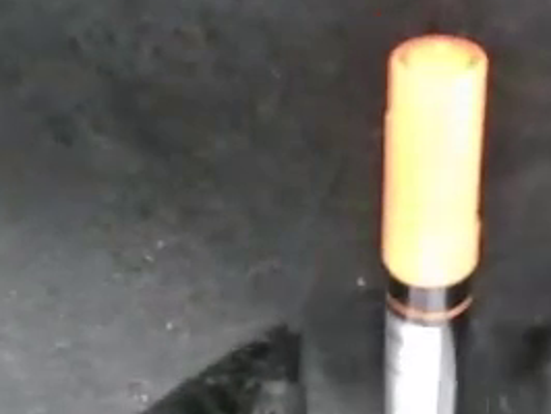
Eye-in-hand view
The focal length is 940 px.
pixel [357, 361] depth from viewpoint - 12.8 centimeters
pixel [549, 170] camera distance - 10.4 centimeters
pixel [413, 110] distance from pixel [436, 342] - 3.1 centimeters
